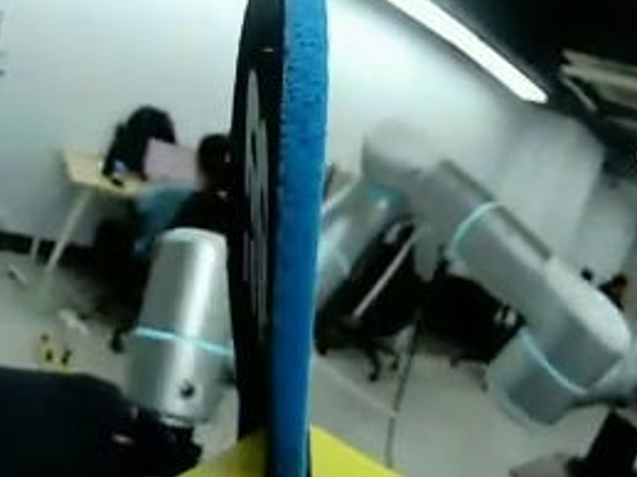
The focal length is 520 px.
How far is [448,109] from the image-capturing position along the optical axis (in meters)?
4.30

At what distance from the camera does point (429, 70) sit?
4060mm

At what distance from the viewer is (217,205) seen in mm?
2265

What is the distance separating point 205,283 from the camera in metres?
0.50

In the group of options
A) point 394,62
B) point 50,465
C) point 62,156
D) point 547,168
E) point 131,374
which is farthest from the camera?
point 547,168

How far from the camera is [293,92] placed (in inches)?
2.97

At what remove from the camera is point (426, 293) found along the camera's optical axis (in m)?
3.17

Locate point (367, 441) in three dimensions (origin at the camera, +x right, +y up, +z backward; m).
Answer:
(0.269, -1.078, -2.614)

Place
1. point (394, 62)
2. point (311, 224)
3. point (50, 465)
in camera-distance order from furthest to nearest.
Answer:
point (394, 62) → point (50, 465) → point (311, 224)

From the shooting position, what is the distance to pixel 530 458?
308.0 centimetres

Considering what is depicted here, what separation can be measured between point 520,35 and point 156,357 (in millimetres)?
4350

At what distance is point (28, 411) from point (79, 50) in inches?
94.85

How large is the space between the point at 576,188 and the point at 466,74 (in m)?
1.71

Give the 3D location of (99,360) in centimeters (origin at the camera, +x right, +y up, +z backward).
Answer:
(-104.6, -58.9, -229.6)

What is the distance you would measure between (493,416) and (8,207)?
3.55 meters

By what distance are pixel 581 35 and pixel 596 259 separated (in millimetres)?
3395

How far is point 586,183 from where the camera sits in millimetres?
4896

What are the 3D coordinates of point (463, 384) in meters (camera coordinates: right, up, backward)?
(1.145, -1.146, -3.866)

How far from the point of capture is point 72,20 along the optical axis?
2472mm

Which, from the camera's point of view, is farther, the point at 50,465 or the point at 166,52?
the point at 166,52

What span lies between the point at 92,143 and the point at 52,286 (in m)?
0.88

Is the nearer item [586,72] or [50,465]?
[50,465]

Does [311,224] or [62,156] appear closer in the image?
[311,224]
